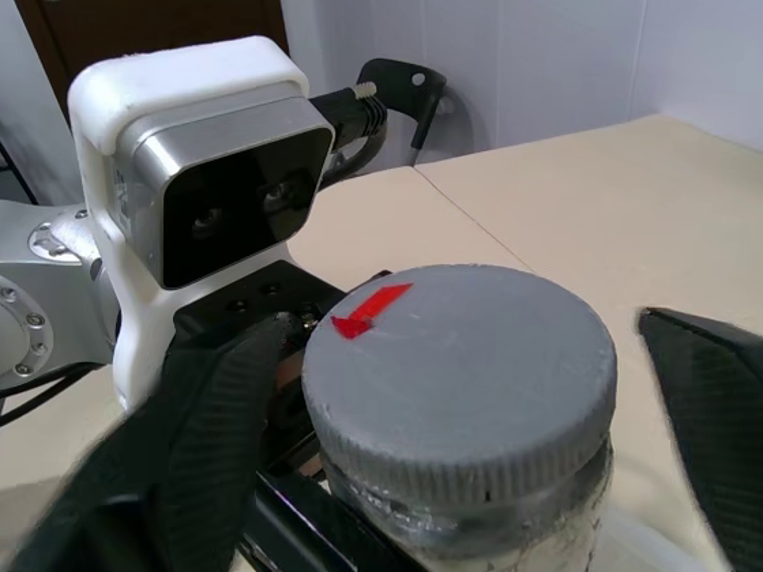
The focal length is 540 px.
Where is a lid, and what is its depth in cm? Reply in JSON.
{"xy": [465, 392], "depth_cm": 7.4}
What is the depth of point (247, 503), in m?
0.074
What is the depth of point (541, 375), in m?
0.077
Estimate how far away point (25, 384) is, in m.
0.200
